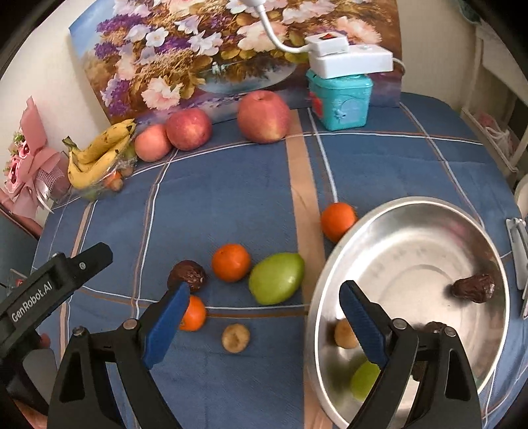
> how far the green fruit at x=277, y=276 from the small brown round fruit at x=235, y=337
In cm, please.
I'd say 6.3 centimeters.
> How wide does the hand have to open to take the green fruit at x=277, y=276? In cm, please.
Just about 5.0 centimeters.
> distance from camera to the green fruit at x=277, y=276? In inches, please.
Maybe 6.1 inches.
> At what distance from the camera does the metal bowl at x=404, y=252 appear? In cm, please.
It's roughly 16.5 centimeters from the lens.
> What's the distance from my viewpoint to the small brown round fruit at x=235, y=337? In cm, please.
Estimated at 14.8 centimeters.
